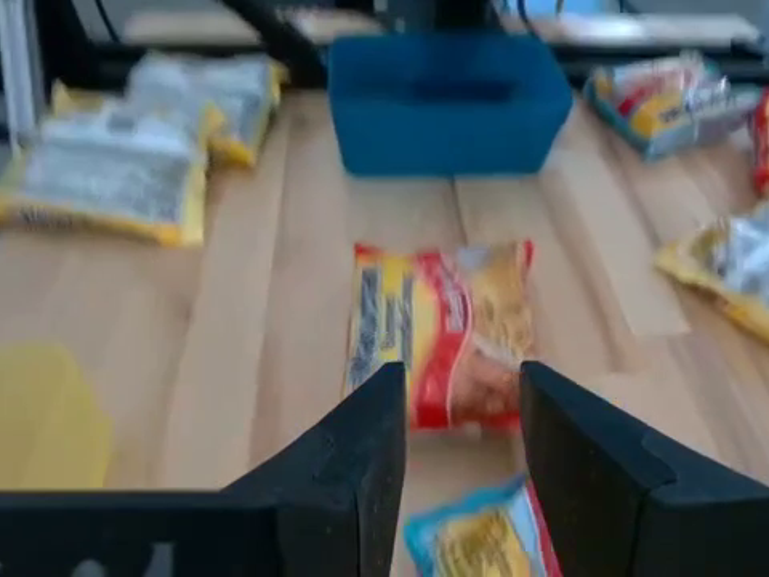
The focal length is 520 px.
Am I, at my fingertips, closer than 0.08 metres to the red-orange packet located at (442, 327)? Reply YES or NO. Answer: NO
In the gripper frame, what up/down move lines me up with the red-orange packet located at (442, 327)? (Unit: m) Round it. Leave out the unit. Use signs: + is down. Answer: 0.06
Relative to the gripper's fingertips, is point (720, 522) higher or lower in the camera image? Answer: lower
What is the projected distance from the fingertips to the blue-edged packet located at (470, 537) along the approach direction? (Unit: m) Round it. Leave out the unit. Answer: 0.07
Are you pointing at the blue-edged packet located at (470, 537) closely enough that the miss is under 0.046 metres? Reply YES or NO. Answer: NO
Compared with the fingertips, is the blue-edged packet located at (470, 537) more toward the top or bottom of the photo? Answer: bottom
